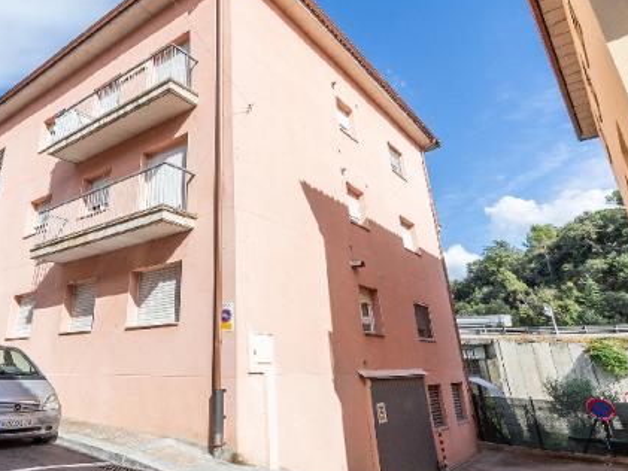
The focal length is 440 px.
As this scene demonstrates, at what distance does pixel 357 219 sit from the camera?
504 inches

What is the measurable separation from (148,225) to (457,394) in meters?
12.1

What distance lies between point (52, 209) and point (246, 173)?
17.0ft

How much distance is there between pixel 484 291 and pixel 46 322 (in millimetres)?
46043

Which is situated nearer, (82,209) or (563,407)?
(82,209)

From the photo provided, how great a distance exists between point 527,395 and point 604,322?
18.9 m

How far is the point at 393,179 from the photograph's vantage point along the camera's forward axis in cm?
1573

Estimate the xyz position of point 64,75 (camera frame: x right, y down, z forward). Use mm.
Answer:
(-7867, -5056, 12568)

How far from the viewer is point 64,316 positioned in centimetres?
957

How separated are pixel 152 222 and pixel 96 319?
2889 millimetres

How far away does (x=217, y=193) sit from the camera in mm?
8331

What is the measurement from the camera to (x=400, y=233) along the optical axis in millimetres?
15139

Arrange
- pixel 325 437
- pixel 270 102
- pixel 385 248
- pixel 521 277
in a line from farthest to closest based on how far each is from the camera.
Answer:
1. pixel 521 277
2. pixel 385 248
3. pixel 270 102
4. pixel 325 437

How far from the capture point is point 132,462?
588cm

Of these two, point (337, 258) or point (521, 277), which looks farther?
point (521, 277)

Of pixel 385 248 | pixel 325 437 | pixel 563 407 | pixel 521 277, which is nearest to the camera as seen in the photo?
pixel 325 437

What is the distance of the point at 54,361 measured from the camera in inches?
368

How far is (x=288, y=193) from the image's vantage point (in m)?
9.81

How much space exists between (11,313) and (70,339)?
320cm

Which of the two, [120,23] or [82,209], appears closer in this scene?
[82,209]

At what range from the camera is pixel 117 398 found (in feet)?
26.7

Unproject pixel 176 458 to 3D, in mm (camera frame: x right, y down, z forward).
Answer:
(-2095, 3315, 6344)

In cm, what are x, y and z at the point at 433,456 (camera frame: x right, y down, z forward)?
(276, 556, 1212)
